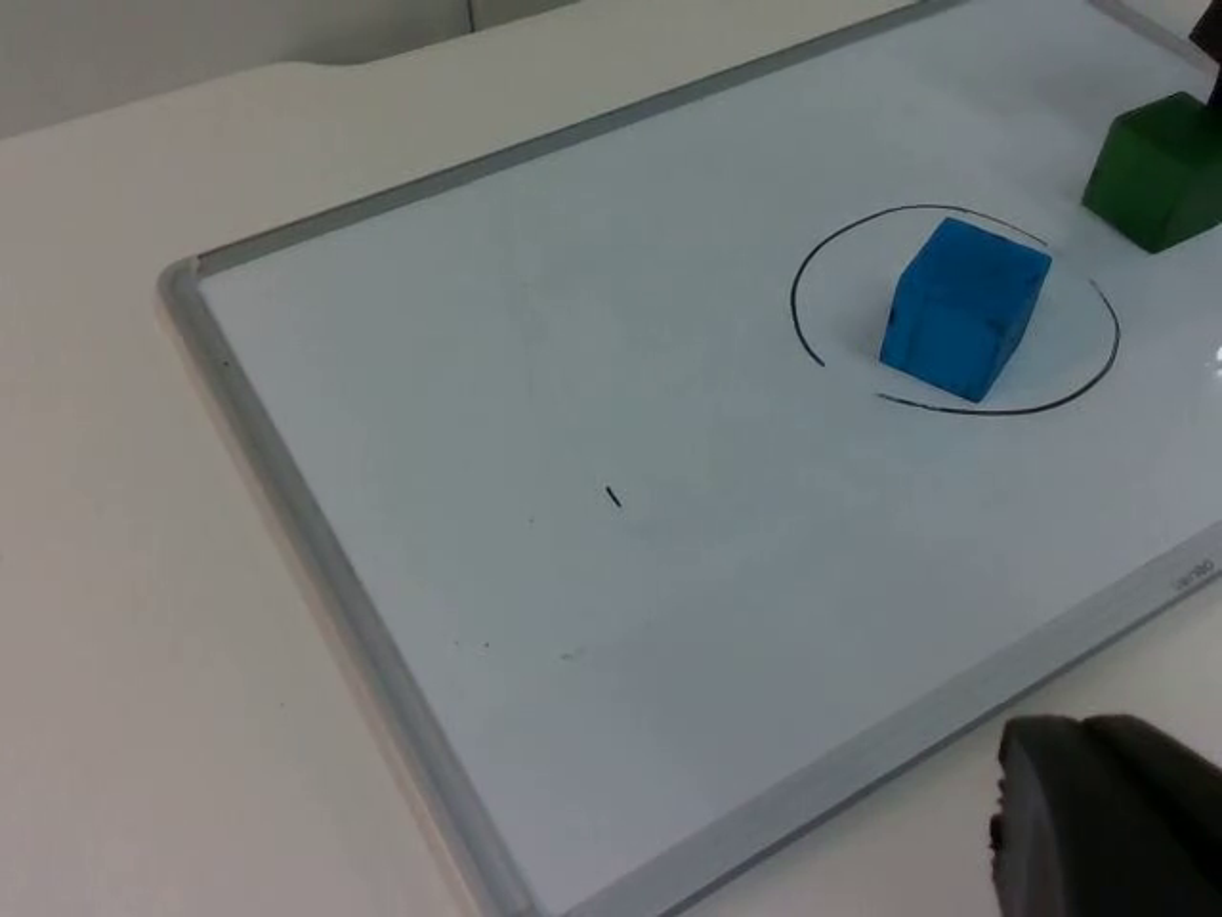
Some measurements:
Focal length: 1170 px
[request] I'm curious, is the blue cube @ <969, 291> narrower than 0.026 m? (yes/no)
[reply] no
[request] Along the horizontal axis of the image, is the blue cube @ <969, 291> left or right of the green cube @ <1156, 182>?
[reply] left
[request] Is the green cube @ <1156, 182> to the right of the black hand-drawn circle or to the left of it, in the image?
[reply] right
